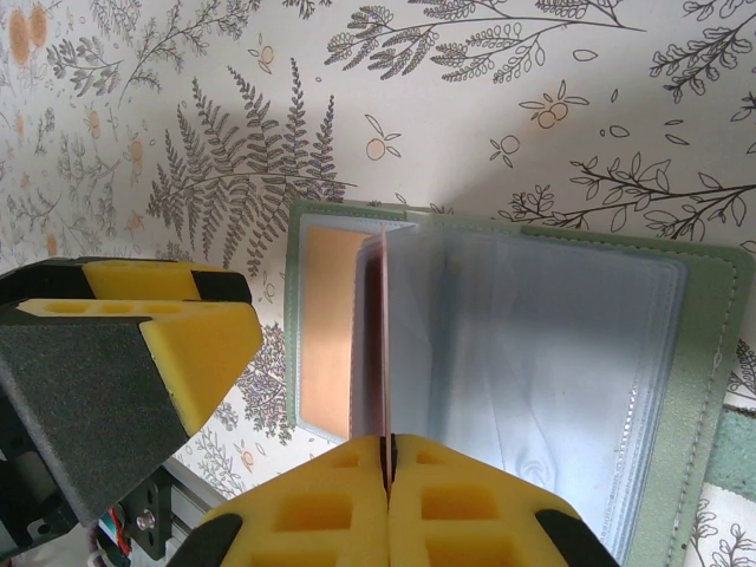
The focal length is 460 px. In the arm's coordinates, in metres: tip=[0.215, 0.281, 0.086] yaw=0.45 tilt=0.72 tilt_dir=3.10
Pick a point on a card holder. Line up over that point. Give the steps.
Card holder: at (697, 356)
Where the gripper would land: (521, 368)
Gap right in the image ~ 0.048 m
Gap up in the image ~ 0.011 m
Image right, in the arm's axes = (cos(yaw), sin(yaw)) = (cos(0.45), sin(0.45)) = (0.900, 0.435)
Image up, in the arm's axes = (-sin(yaw), cos(yaw)) = (-0.435, 0.900)
Move = gap right * image right + gap up * image up = 0.048 * (0.900, 0.435) + 0.011 * (-0.435, 0.900) = (0.038, 0.031) m
Goal = tip + move = (0.215, 0.281) + (0.038, 0.031) = (0.253, 0.312) m
Length of the move = sqrt(0.038**2 + 0.031**2) = 0.049 m
Lined up before the move (within 0.02 m)? 0.049 >= 0.02, so no
